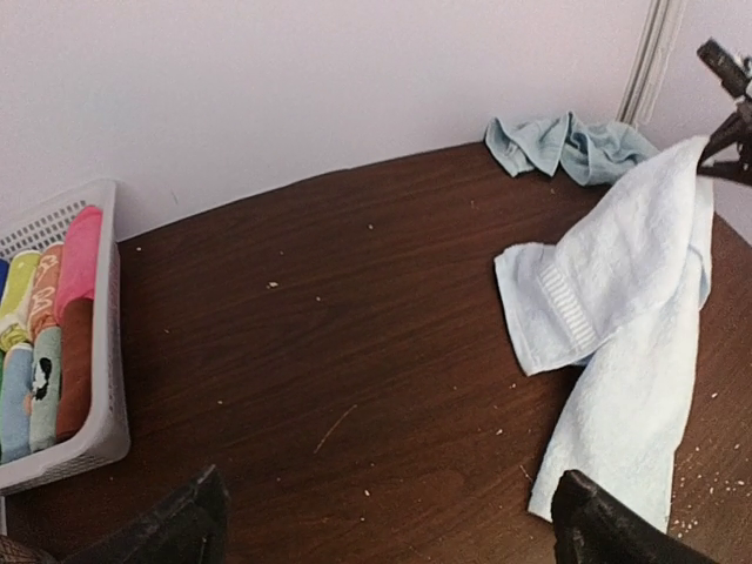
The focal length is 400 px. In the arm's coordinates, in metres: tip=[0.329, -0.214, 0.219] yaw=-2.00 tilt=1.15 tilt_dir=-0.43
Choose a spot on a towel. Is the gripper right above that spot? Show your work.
Towel: at (615, 296)
Spot straight below the gripper: (386, 552)
Offset right in the image ≈ 0.206 m
Offset up in the image ≈ 0.189 m
Image right, in the arm's axes = (cos(yaw), sin(yaw)) = (cos(-2.00), sin(-2.00)) = (-0.416, -0.909)
Image up, in the arm's axes = (-sin(yaw), cos(yaw)) = (0.909, -0.416)
Move = offset right · image right + offset up · image up = 0.206 · (-0.416, -0.909) + 0.189 · (0.909, -0.416) = (0.086, -0.266) m
Goal = tip + move = (0.329, -0.214) + (0.086, -0.266) = (0.415, -0.480) m
Distance to move = √(0.086² + (-0.266)²) = 0.280 m
Lined up (within 0.02 m)? 0.280 ≥ 0.02, so no
